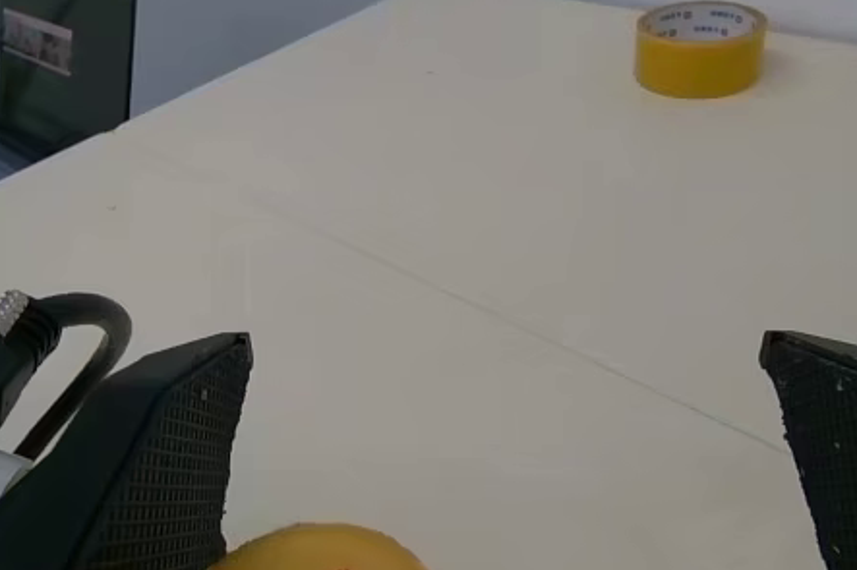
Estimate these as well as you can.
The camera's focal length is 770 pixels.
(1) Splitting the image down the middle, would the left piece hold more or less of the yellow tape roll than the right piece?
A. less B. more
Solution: A.
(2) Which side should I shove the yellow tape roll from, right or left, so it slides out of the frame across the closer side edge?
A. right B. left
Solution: B.
